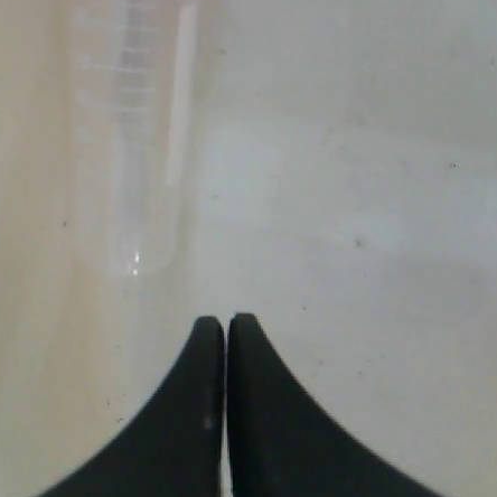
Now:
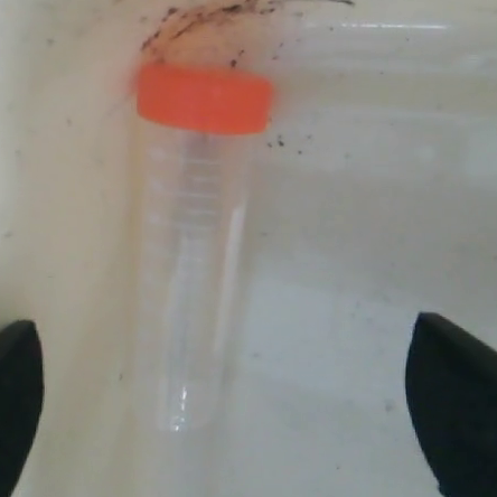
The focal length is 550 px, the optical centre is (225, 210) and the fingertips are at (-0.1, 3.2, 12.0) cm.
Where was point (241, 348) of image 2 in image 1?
[199, 188]
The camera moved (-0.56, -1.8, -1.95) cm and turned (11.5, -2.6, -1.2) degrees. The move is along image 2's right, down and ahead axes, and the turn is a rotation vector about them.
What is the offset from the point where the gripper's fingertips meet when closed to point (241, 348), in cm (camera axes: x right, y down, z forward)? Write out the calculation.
In image 1: (199, 188)
Lens distortion: small
Corrected for the turn = (199, 188) rotated by (-11.5, 2.6, 1.2) degrees = (223, 299)
Parallax in y = 299 - 348 = -49 px
Pixels from centre = 299 - 210 = 89 px
Depth = (focal length * move down - pixels from centre * move ahead) / parallax = (550 * (-1.8) - 89 * (-1.95)) / (-49) = (-990 - (-173.55)) / (-49) = -816.45 / (-49) = 16.7 cm
Right of the camera = (x - centre x) * depth / focal length = (241 - 225) * 16.7 / 550 = 0.5 cm
Down from the camera = (y - centre y) * depth / focal length = (348 - 210) * 16.7 / 550 = 4.2 cm
From the fingertips = (right, down, depth) - fingertips = (0.5, 4.2, 16.7) - (-0.1, 3.2, 12.0) = (0.6, 1.0, 4.7) cm
Is that point where the fingertips would close? no
